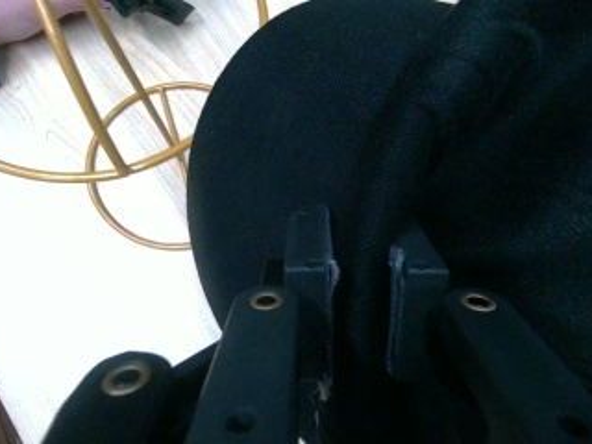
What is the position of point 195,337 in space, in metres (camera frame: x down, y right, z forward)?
(0.092, -0.080, 0.323)

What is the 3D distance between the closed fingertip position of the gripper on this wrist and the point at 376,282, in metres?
0.026

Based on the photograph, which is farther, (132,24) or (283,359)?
(132,24)

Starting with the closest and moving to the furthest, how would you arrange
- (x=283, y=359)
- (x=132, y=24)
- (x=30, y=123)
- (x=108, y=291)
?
(x=283, y=359), (x=108, y=291), (x=30, y=123), (x=132, y=24)

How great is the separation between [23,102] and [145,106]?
114mm

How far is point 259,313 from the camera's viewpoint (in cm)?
7.0

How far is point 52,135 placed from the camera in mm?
359

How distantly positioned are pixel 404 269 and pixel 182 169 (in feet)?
1.018

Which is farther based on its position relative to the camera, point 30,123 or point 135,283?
point 30,123

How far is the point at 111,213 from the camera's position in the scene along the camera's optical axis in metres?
0.345

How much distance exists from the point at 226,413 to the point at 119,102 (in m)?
0.374

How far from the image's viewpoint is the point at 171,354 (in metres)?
0.319

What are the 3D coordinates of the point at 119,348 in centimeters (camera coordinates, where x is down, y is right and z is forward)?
(9.9, -13.8, 31.8)

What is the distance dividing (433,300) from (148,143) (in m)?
0.337

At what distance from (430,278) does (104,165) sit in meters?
0.343

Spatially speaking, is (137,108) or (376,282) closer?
(376,282)

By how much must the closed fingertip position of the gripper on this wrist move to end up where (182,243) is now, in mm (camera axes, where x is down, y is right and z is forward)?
(11, -108, 229)

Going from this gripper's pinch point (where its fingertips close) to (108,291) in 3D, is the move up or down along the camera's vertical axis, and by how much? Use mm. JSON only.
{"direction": "down", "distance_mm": 50}

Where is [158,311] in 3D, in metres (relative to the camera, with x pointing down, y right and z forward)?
(0.072, -0.111, 0.327)

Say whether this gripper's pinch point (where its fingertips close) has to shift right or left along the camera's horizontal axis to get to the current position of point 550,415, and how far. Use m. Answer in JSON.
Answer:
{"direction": "right", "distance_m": 0.019}

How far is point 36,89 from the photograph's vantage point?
14.54 inches

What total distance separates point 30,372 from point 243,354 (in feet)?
1.081

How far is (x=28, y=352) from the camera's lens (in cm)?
31.3

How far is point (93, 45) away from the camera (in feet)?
1.256

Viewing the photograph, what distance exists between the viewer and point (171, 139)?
362mm

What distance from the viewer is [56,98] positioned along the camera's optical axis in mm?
368

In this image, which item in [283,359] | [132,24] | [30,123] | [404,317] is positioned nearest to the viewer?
[283,359]
